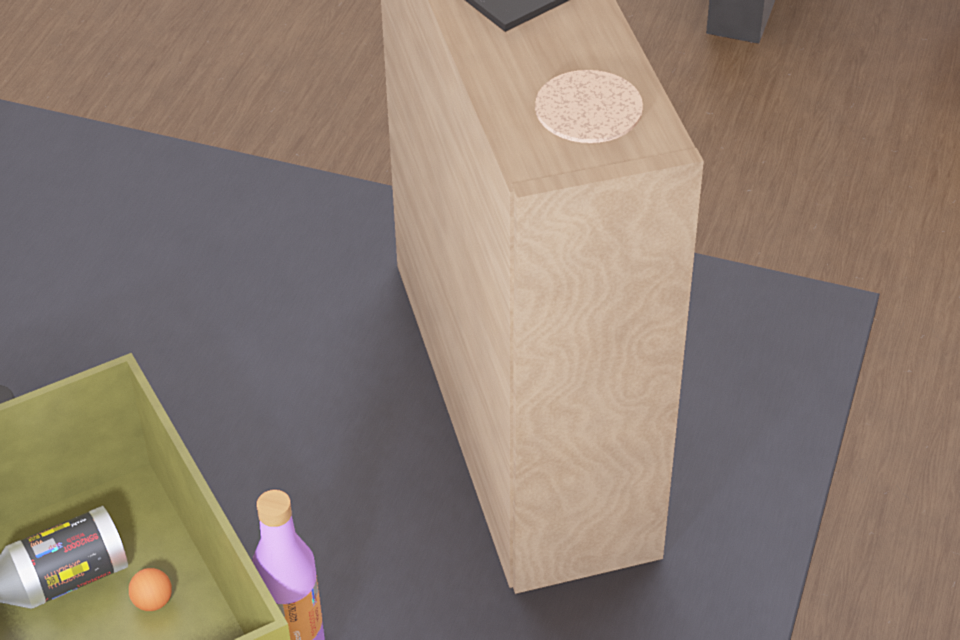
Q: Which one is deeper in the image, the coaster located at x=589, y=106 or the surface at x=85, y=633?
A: The surface at x=85, y=633.
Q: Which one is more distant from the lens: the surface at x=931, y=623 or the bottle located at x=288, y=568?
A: The surface at x=931, y=623.
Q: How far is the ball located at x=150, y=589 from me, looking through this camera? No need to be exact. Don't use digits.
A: One hundred eighty-three centimetres.
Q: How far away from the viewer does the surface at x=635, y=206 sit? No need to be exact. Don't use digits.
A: One hundred fifty-two centimetres.
